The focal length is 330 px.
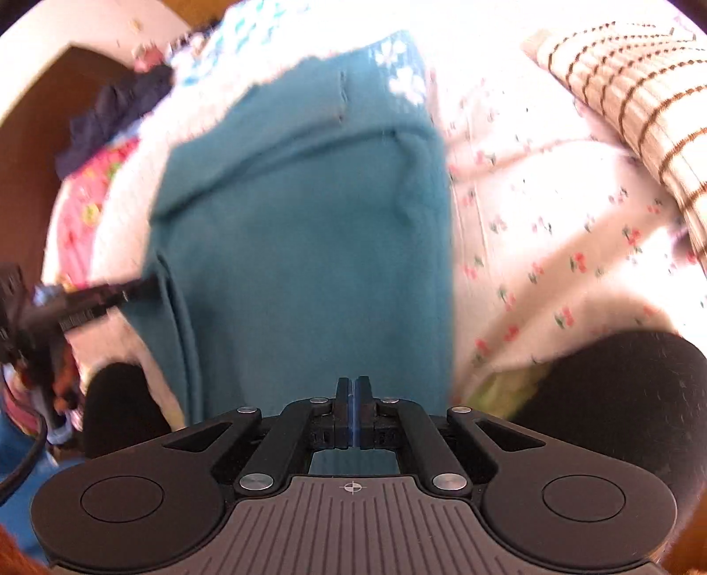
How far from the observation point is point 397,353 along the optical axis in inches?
8.59

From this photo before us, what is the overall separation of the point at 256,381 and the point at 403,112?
11.01 inches

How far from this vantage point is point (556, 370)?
170mm

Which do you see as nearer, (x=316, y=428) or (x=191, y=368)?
(x=316, y=428)

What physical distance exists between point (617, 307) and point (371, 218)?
0.640 feet

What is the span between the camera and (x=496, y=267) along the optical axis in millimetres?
206

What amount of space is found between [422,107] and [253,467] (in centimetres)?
31.9

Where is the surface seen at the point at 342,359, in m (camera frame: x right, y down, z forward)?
(-0.009, 0.039, 0.238)

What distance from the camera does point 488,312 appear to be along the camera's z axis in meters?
0.21

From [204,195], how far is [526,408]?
1.410 feet

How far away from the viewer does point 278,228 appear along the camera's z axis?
31.2 cm

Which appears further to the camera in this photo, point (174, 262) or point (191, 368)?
point (174, 262)

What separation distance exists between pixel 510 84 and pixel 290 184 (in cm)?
24.3

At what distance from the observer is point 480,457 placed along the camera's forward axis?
67 mm

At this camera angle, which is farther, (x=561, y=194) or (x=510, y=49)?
(x=510, y=49)

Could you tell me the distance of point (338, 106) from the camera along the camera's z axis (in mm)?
306

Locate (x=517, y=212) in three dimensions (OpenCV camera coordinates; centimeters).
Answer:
(11.2, -6.4, 20.1)

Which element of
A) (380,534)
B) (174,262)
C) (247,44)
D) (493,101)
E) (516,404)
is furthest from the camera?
(247,44)

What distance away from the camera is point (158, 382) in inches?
12.47

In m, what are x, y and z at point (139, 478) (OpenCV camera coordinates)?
(-0.044, 0.035, 0.050)

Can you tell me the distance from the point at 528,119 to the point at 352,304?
0.21 meters

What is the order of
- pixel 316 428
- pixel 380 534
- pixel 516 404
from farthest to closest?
pixel 516 404
pixel 316 428
pixel 380 534

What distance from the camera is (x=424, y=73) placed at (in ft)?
0.92
